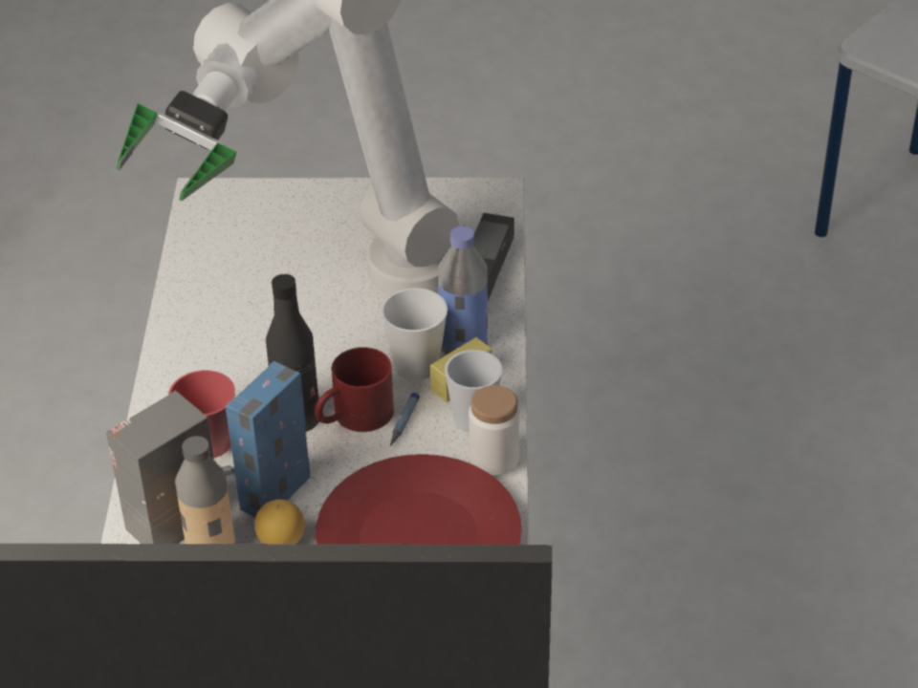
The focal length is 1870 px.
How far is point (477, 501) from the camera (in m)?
2.294
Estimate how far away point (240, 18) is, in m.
2.376
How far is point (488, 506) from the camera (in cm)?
228.5
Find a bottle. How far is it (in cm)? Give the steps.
Position in the image: (463, 291)
Edge pixels: (439, 290), (487, 290)
Size in pixels = 487 - 439 = 48 px
Actual size ≈ 6.2 cm
Depth = focal length * actual size / size in pixels = 1870 * 6.2 / 48 = 241.5 cm
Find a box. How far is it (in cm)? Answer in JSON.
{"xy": [154, 466], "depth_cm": 215.8}
